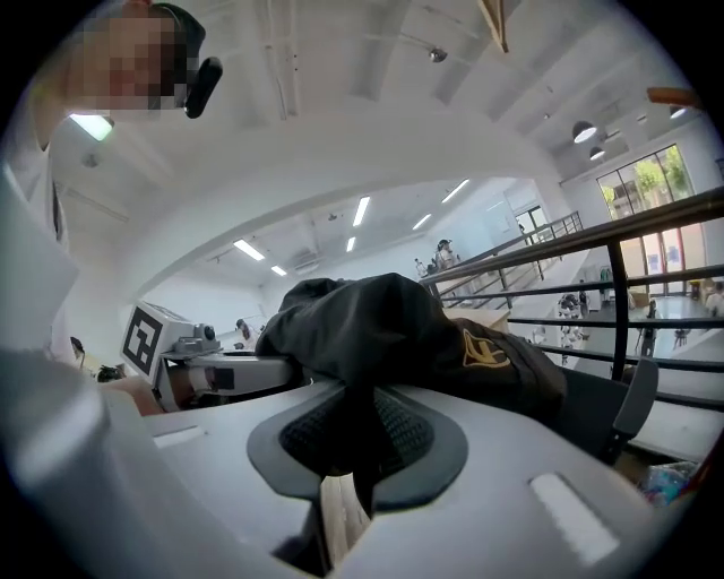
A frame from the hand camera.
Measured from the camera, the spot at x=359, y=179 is 1.6 metres away.
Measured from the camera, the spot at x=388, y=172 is 1.7 metres away.
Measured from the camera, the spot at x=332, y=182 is 1.6 metres away.
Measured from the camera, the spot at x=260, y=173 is 1.5 metres away.
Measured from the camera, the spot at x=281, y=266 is 5.7 metres away.
